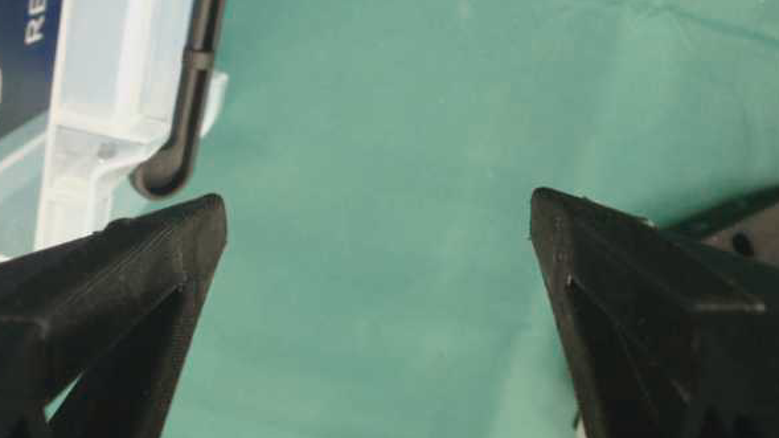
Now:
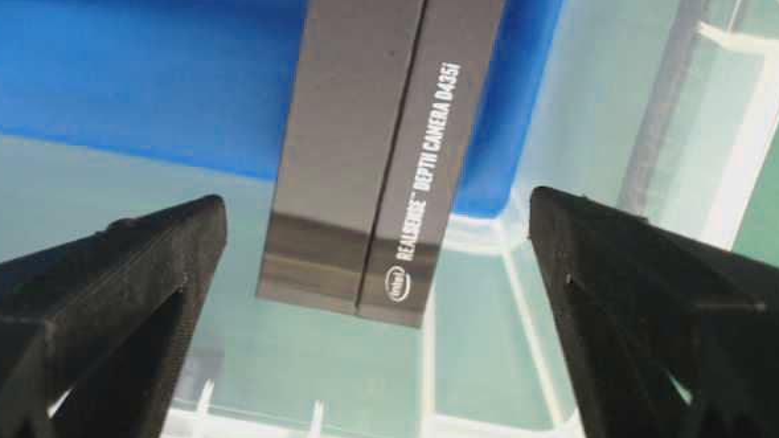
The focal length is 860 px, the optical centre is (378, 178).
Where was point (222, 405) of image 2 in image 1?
out of view
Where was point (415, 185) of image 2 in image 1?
out of view
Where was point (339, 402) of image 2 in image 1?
out of view
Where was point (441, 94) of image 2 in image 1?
out of view
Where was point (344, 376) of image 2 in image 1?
out of view
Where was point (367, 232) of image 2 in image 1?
out of view
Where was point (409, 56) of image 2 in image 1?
out of view
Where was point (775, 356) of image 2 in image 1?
on the gripper
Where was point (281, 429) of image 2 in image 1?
out of view
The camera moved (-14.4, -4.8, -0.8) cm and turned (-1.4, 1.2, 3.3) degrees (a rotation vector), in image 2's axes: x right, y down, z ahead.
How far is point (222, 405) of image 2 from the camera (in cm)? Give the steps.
Same point in image 1: out of view, so can't triangulate
Estimated depth ~ 24.3 cm
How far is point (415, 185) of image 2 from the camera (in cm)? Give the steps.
Same point in image 1: out of view, so can't triangulate
Estimated depth ~ 24.6 cm
